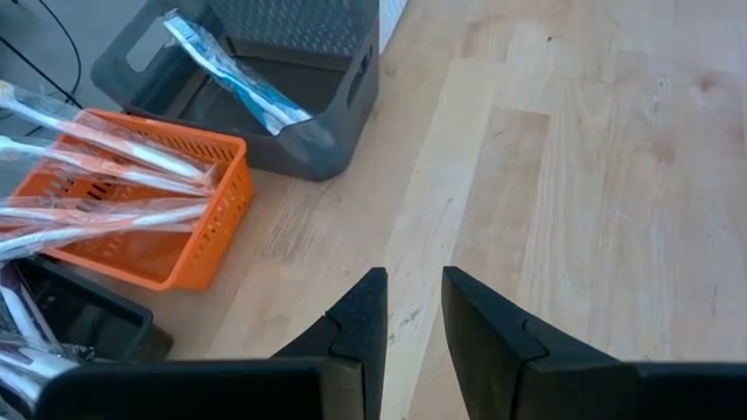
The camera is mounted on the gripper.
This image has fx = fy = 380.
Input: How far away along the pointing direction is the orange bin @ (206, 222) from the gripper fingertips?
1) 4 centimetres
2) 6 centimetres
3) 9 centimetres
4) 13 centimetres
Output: 4
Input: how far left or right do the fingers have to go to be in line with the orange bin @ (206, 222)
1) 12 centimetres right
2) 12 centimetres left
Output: 2
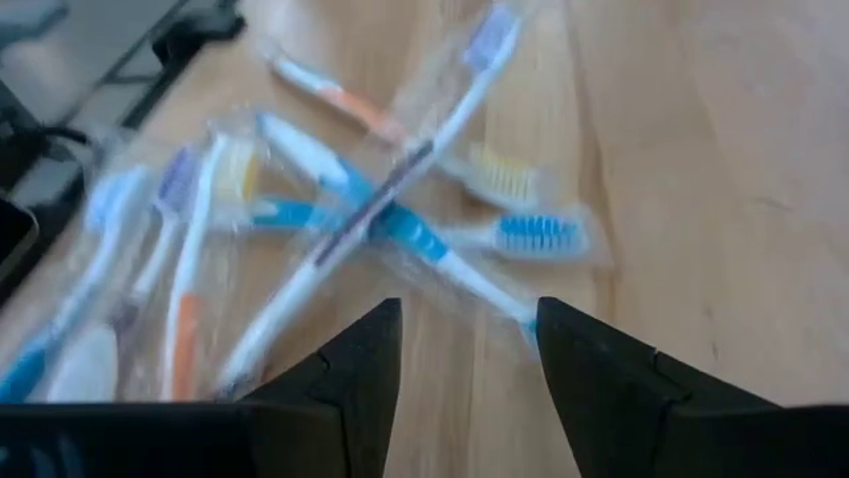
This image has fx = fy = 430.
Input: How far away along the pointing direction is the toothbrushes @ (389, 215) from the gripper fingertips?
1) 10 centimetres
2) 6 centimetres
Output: 2
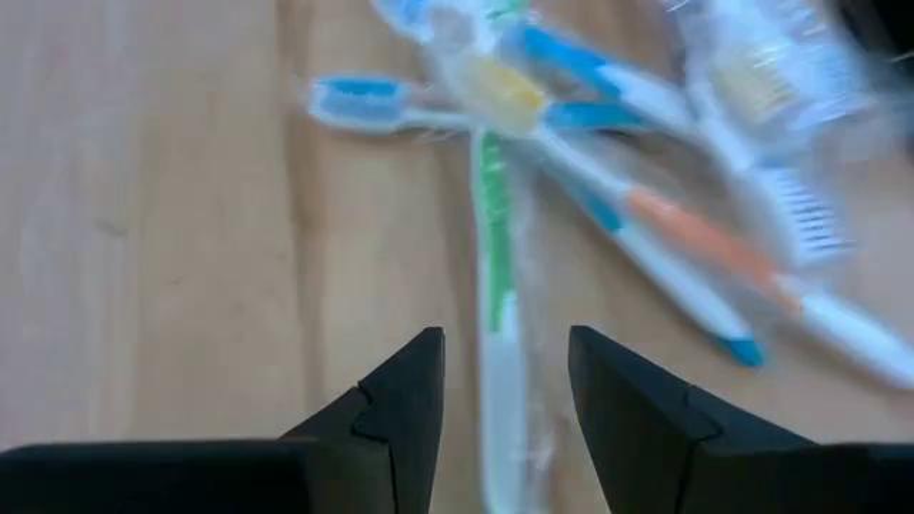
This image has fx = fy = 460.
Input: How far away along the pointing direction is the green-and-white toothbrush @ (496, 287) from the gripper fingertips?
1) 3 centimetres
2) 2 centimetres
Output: 1
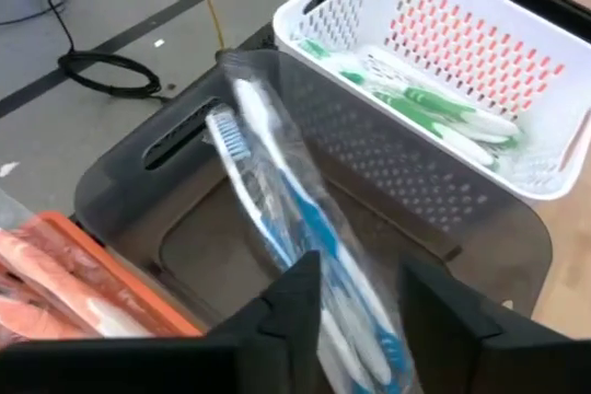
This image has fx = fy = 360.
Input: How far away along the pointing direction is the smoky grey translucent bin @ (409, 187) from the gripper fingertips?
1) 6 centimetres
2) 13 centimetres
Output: 2
